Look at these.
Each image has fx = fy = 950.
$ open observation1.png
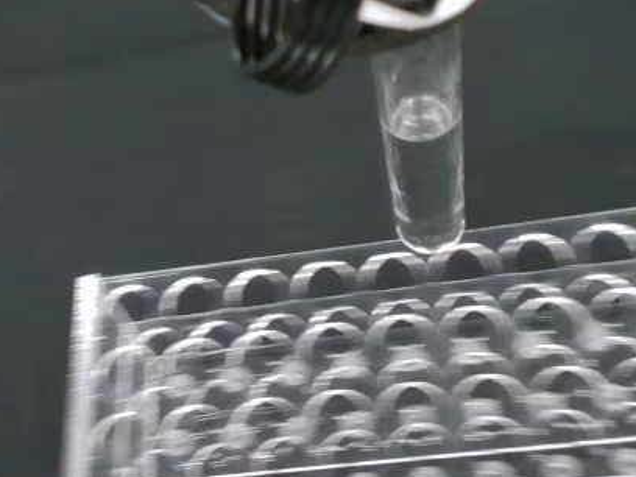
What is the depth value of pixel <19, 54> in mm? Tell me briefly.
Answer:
Looks like 514 mm.
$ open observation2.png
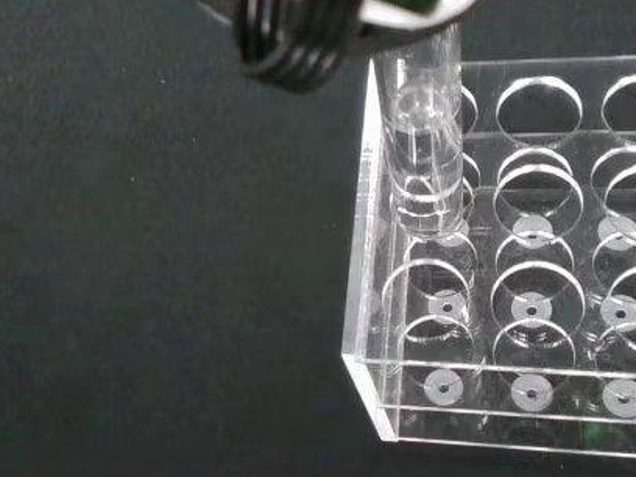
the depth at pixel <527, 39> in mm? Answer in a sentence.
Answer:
Its depth is about 319 mm.
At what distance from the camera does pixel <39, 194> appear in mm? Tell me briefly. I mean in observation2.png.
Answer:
329 mm.
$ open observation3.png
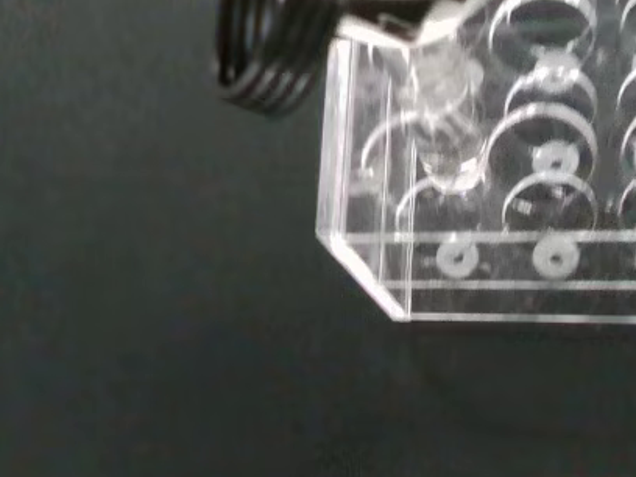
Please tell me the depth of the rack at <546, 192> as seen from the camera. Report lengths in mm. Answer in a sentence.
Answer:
Its depth is about 243 mm.
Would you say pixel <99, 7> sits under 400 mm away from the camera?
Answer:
yes
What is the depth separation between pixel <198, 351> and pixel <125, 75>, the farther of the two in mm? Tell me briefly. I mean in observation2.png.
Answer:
Approximately 50 mm.
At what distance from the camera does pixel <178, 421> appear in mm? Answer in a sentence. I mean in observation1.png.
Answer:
I'd say 377 mm.
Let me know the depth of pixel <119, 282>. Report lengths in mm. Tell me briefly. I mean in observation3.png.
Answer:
Maybe 277 mm.
